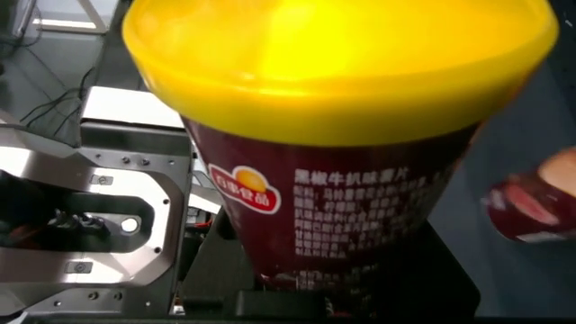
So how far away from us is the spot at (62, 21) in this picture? Around 147 centimetres.
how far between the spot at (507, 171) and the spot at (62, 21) ~192 centimetres
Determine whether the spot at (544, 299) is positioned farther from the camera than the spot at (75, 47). No
